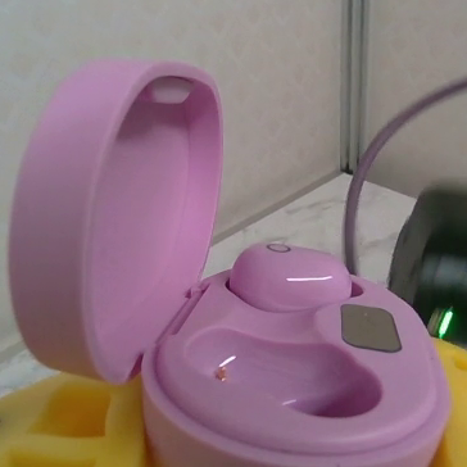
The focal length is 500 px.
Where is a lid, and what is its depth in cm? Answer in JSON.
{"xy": [119, 182], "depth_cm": 7.0}
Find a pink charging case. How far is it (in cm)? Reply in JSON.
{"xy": [297, 391], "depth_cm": 6.5}
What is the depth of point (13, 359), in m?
0.558
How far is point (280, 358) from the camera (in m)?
0.069
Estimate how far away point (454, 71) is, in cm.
77.3
